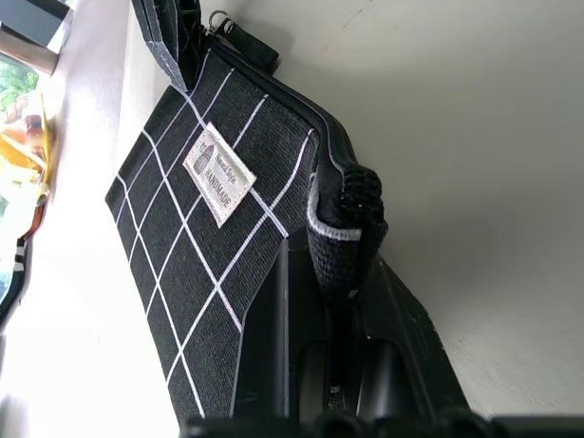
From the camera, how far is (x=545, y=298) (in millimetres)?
83

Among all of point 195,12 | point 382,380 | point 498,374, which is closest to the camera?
point 382,380

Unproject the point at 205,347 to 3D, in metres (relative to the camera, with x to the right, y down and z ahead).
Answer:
(-0.031, 0.046, 0.131)

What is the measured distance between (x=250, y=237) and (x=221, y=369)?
0.147 feet

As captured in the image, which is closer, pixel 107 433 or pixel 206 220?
pixel 206 220

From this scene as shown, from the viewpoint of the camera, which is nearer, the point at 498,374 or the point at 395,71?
the point at 498,374

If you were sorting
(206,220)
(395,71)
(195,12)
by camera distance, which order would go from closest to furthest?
(395,71), (206,220), (195,12)

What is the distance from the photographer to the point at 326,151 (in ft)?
0.308

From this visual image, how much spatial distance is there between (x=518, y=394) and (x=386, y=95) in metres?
0.092

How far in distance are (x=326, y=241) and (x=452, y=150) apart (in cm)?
6.3

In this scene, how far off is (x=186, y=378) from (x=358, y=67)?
5.10 inches

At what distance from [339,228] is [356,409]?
0.111 ft

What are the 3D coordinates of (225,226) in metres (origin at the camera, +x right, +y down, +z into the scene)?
(-0.025, 0.003, 0.139)

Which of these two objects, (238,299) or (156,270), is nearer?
(238,299)

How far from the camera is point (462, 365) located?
0.089m

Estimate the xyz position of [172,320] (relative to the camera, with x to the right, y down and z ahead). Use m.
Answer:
(-0.050, 0.043, 0.154)

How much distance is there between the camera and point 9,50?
523 millimetres

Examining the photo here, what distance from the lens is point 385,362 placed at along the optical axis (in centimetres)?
6.0

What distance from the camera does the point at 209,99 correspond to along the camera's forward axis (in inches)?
6.71

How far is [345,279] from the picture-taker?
0.209 ft

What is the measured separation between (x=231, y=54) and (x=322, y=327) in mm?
146

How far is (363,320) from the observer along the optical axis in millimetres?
63

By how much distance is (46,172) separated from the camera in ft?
1.314
